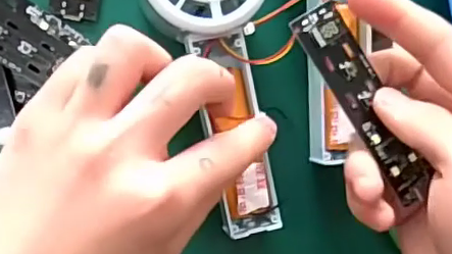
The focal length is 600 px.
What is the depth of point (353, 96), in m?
0.25
